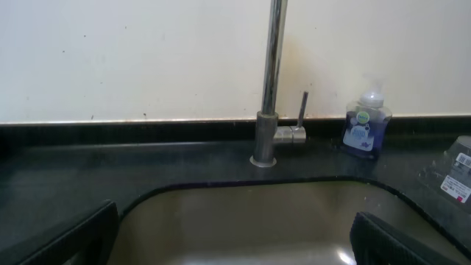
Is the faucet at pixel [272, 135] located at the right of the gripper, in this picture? Yes
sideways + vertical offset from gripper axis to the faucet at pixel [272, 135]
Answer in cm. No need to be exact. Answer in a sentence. Aligning the claw with the faucet at pixel [272, 135] in the gripper's own frame takes 6 centimetres right and 12 centimetres down.
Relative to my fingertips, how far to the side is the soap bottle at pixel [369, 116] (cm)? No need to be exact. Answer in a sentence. Laterally, the soap bottle at pixel [369, 116] lies away from the gripper tips by 25 centimetres right.
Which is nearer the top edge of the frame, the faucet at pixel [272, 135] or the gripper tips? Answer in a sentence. The faucet at pixel [272, 135] is nearer the top of the frame than the gripper tips.
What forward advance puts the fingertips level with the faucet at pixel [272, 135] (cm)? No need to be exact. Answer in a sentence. In the gripper's forward direction, the gap from the tips to the faucet at pixel [272, 135] measures 29 centimetres.
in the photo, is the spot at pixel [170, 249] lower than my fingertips Yes.
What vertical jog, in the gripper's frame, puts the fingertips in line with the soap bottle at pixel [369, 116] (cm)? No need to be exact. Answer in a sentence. The up/down offset of the soap bottle at pixel [369, 116] from the tool axis, in the tool frame, is 11 centimetres down.
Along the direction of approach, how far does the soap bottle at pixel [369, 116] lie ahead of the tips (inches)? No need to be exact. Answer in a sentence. Measured along the approach axis, the fingertips are short of the soap bottle at pixel [369, 116] by 14 inches.
